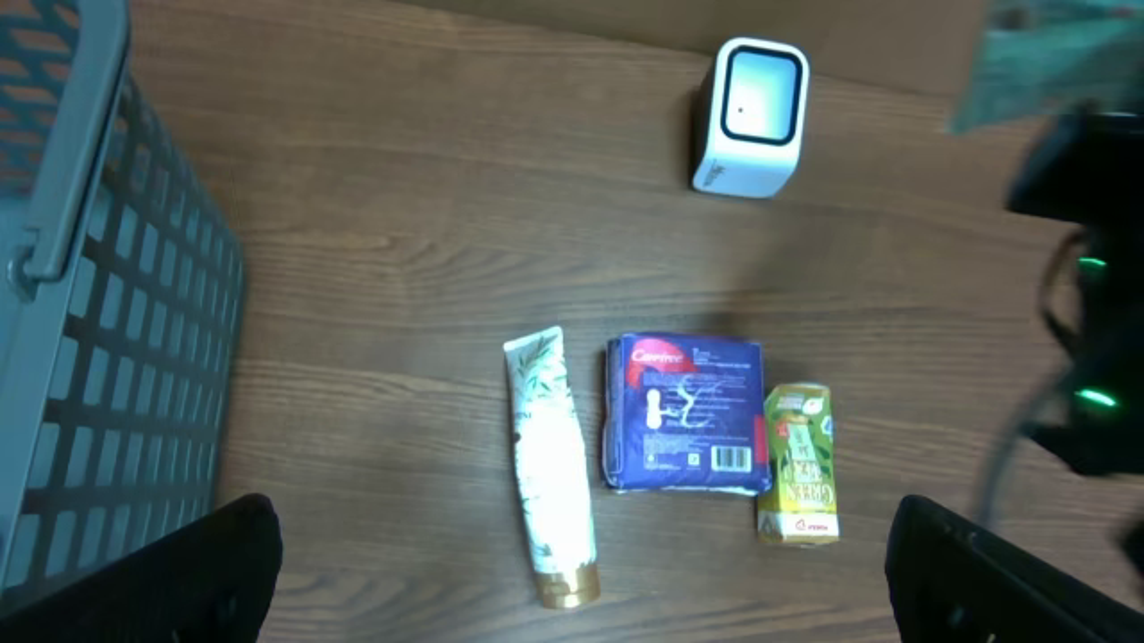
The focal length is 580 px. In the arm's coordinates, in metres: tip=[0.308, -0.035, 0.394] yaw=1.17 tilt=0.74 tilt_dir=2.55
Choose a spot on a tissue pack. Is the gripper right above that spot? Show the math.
Tissue pack: pixel (685, 425)
Going straight down, the gripper lands at: (490, 491)
Error right in the image: about 0.149 m
Error up in the image: about 0.051 m
Image right, in the arm's axes = (cos(yaw), sin(yaw)) = (cos(1.17), sin(1.17)) = (0.390, 0.921)
Image up, in the arm's axes = (-sin(yaw), cos(yaw)) = (-0.921, 0.390)
Move = error right * image right + error up * image up = 0.149 * (0.390, 0.921) + 0.051 * (-0.921, 0.390) = (0.011, 0.157) m
Goal = tip + move = (0.308, -0.035) + (0.011, 0.157) = (0.319, 0.122) m
Distance to move = sqrt(0.011^2 + 0.157^2) = 0.157 m
Lined up (within 0.02 m)? 0.157 >= 0.02, so no
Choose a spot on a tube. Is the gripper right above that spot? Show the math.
Tube: pixel (546, 425)
Going straight down, the gripper lands at: (490, 491)
Error right in the image: about 0.040 m
Error up in the image: about 0.049 m
Image right, in the arm's axes = (cos(yaw), sin(yaw)) = (cos(1.17), sin(1.17)) = (0.390, 0.921)
Image up, in the arm's axes = (-sin(yaw), cos(yaw)) = (-0.921, 0.390)
Move = error right * image right + error up * image up = 0.040 * (0.390, 0.921) + 0.049 * (-0.921, 0.390) = (-0.030, 0.056) m
Goal = tip + move = (0.308, -0.035) + (-0.030, 0.056) = (0.278, 0.021) m
Distance to move = sqrt((-0.030)^2 + 0.056^2) = 0.064 m
Lined up (within 0.02 m)? 0.064 >= 0.02, so no
